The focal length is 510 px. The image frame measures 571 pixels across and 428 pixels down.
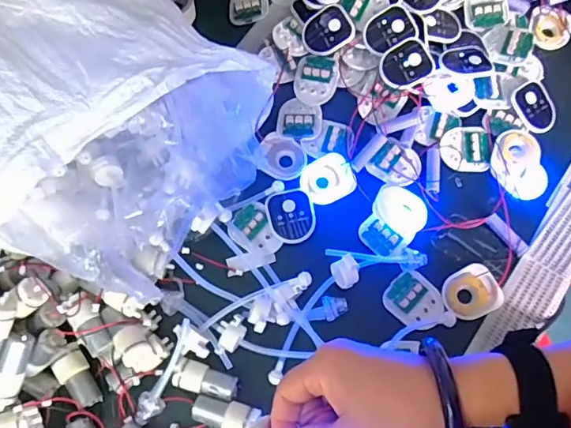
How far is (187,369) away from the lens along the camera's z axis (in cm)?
48.8

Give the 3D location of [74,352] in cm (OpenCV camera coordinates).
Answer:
(-20.4, 13.4, 49.6)

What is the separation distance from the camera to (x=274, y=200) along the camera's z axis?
552 mm

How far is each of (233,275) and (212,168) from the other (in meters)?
0.114

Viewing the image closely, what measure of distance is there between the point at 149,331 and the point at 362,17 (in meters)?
0.412

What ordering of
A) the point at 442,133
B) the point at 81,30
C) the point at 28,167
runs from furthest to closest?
1. the point at 442,133
2. the point at 81,30
3. the point at 28,167

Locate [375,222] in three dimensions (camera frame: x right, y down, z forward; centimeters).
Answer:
(9.5, 0.9, 53.8)

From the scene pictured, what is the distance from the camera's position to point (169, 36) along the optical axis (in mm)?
456

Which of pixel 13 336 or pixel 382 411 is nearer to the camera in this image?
pixel 382 411

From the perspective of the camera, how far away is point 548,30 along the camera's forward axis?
61.3cm

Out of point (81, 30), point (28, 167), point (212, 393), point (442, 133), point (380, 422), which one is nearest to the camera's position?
point (380, 422)

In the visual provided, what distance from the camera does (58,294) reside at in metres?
0.494

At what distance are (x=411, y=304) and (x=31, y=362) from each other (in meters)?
0.360

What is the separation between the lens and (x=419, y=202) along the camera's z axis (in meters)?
0.544

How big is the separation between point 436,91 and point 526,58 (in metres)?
0.117

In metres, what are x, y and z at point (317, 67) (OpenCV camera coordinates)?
(0.036, -0.168, 0.584)

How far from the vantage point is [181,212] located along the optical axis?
1.658 feet

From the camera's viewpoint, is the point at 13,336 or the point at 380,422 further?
the point at 13,336

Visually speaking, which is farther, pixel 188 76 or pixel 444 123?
pixel 444 123

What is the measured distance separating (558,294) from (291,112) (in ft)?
1.124

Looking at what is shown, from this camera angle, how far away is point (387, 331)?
524mm

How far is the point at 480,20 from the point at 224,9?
312 millimetres

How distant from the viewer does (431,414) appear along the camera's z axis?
0.292 meters
